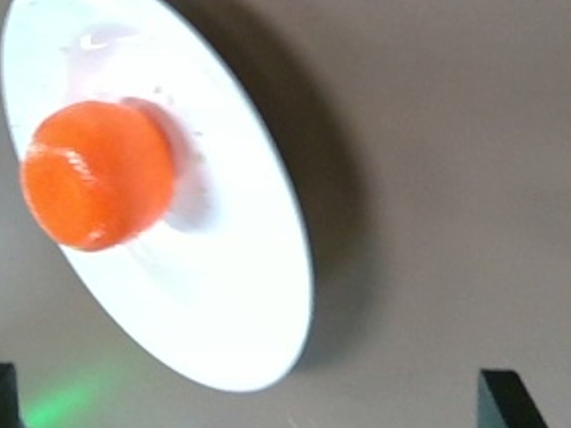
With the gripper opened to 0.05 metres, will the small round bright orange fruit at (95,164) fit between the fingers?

No

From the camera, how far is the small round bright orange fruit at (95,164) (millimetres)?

Around 346 millimetres

